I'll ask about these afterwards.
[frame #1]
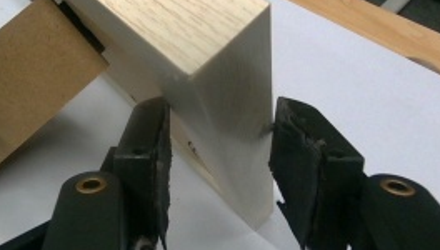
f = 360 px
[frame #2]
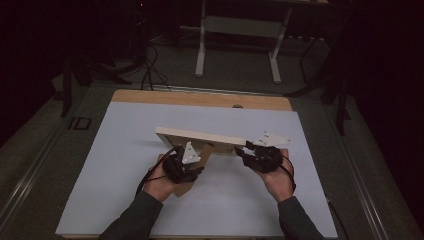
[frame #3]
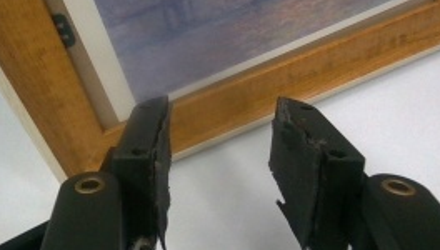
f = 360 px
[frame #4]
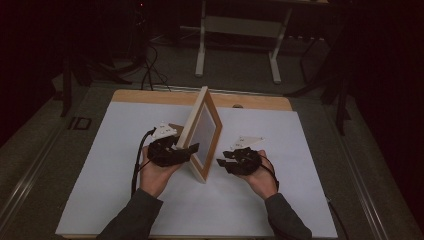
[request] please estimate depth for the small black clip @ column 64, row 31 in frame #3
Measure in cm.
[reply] Roughly 13.3 centimeters from the viewpoint.
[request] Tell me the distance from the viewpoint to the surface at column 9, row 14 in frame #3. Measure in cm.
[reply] It's about 11.8 centimeters away.
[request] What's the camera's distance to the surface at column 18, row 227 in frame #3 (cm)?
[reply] 17.3 centimeters, roughly.
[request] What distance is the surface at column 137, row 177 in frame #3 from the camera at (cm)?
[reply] The depth is 7.4 centimeters.
